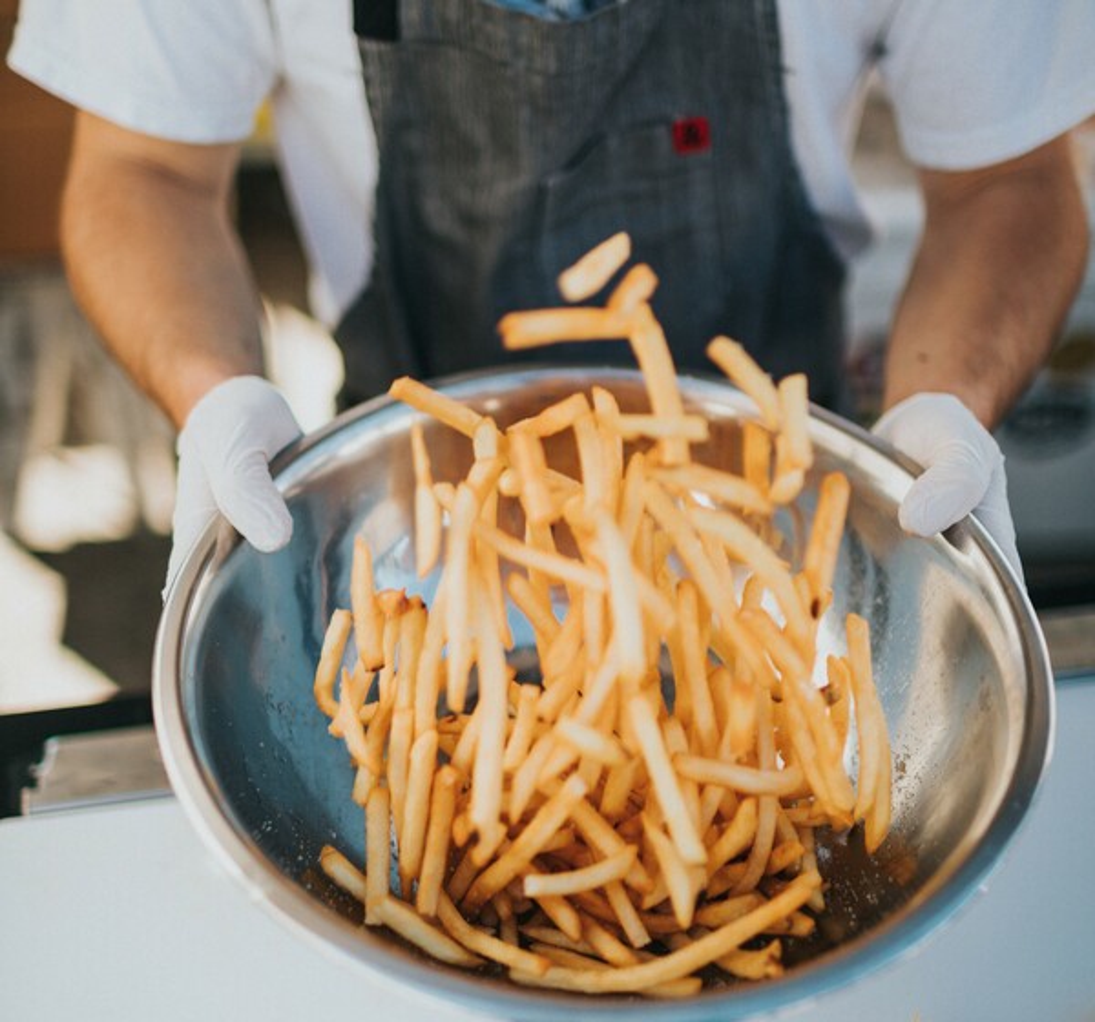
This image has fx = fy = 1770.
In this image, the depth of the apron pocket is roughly 100 centimetres.
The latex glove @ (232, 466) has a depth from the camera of 81 centimetres.
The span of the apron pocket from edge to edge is 14 centimetres.
